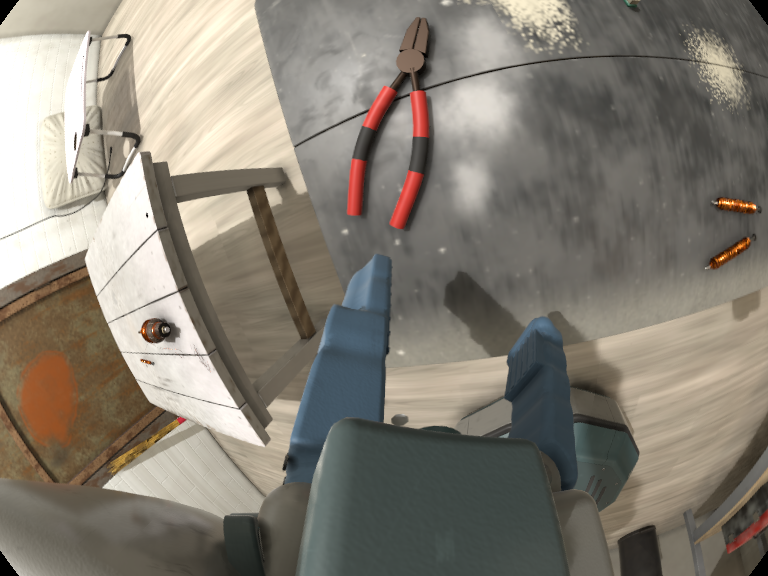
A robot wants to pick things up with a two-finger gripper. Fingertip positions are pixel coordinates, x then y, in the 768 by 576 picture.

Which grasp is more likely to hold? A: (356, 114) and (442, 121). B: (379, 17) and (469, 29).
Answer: A

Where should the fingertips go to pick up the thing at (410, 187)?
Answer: [[359, 108], [446, 124]]

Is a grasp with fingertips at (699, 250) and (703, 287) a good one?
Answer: No

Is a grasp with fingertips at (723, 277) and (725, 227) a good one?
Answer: Yes

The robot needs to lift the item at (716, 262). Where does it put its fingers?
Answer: [[728, 234], [730, 265]]

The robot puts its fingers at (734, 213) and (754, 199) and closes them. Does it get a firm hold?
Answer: No

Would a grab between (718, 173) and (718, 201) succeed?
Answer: No

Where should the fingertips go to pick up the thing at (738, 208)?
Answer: [[730, 221], [731, 186]]

